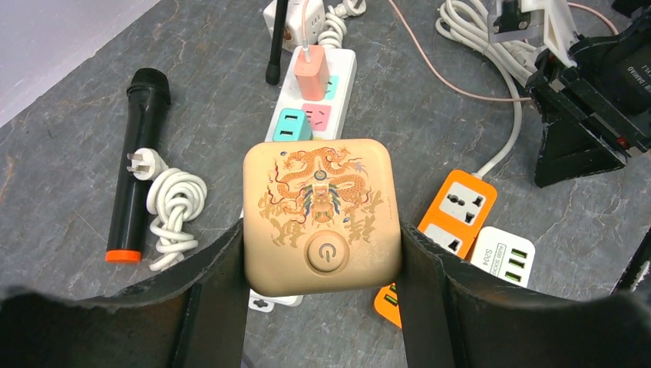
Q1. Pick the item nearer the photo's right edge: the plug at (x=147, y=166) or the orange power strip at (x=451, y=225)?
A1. The orange power strip.

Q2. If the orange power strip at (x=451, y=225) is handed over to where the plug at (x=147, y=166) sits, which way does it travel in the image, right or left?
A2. Left.

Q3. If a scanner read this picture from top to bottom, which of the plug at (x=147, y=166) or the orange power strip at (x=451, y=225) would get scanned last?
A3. The orange power strip.

